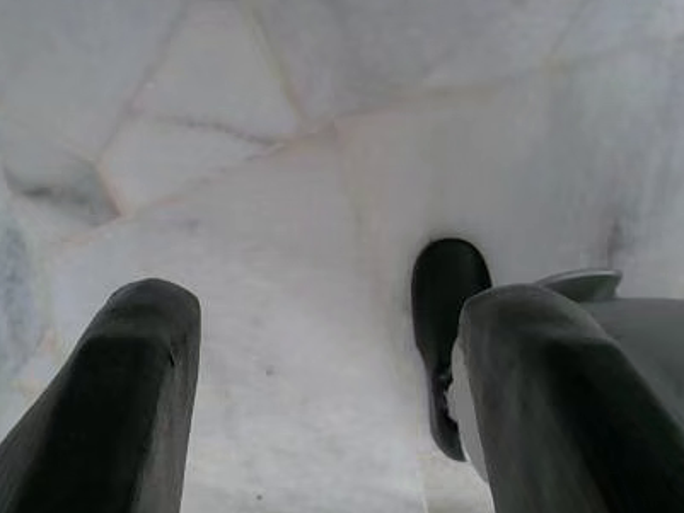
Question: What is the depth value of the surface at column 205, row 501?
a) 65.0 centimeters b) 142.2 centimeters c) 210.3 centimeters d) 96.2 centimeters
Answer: a)

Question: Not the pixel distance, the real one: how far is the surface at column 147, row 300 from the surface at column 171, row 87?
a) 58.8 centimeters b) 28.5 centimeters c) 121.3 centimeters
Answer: a)

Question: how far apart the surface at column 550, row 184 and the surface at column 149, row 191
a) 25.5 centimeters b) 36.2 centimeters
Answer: b)

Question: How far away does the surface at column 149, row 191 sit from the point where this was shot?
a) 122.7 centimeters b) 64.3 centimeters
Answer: b)

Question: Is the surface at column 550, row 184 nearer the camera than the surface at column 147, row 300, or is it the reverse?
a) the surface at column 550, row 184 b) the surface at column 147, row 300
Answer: b)

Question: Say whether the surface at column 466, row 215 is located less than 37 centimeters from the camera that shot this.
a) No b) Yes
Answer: a)

